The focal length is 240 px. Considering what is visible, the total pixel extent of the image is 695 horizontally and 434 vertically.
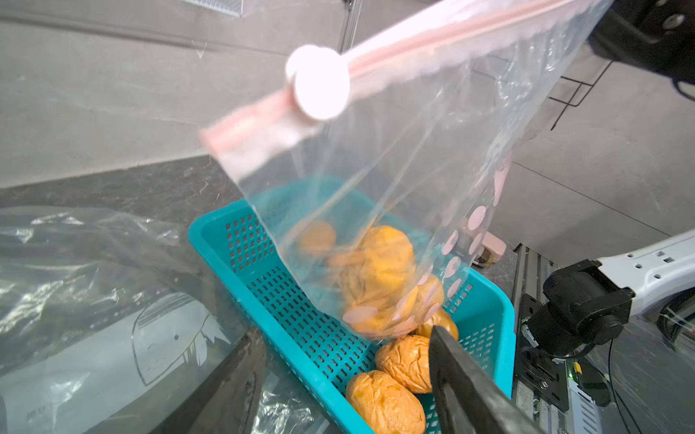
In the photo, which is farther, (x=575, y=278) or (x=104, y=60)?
(x=104, y=60)

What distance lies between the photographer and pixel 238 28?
0.543m

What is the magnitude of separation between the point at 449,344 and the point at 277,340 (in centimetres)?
16.5

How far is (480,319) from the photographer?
33.3 centimetres

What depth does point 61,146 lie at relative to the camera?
415mm

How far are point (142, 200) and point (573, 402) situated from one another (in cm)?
74.3

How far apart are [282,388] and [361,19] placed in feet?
2.915

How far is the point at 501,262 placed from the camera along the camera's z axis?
22.95 inches

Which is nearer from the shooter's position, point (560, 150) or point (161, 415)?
point (161, 415)

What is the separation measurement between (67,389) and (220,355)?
11.6 centimetres

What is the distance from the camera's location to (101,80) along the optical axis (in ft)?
1.362

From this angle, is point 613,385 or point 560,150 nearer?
point 613,385

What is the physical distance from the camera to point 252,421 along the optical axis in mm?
85

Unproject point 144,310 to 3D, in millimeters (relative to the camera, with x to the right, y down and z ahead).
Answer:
(-220, 105, 263)

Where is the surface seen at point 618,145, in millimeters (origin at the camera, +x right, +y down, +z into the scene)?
(572, -121, 510)

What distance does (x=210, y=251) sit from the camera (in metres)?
0.255

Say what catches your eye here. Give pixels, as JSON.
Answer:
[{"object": "white round slider", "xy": [320, 83]}]

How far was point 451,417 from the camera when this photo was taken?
0.250ft
